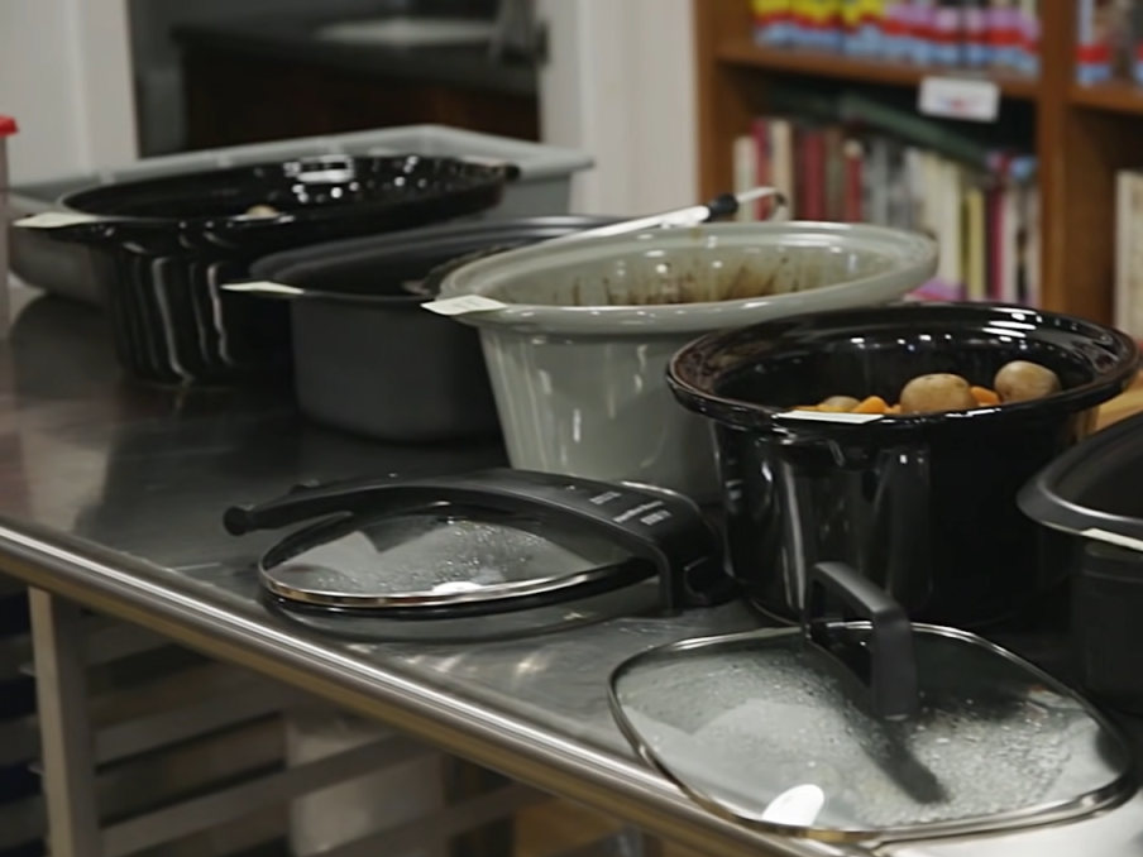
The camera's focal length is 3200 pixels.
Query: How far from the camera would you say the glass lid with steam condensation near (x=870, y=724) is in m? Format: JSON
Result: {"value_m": 1.83}
